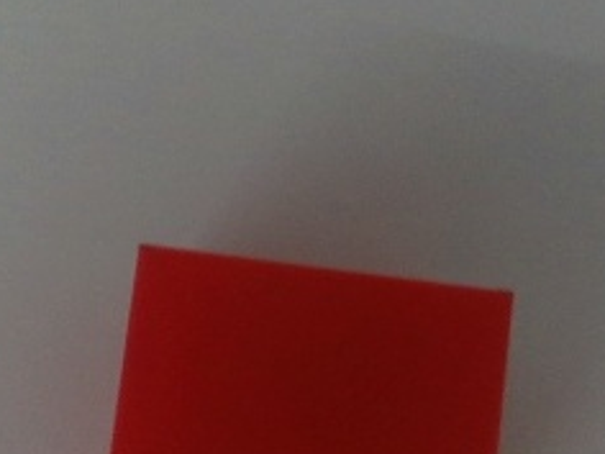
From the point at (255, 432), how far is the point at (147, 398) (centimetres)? Around 1.5 centimetres.
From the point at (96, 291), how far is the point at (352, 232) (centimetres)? Around 4.5 centimetres.
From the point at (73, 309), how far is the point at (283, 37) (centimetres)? Around 5.9 centimetres.
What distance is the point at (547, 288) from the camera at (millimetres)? I'd say 202 millimetres.
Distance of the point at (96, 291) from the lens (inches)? Roughly 7.7 inches.
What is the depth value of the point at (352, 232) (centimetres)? 20.1 centimetres.
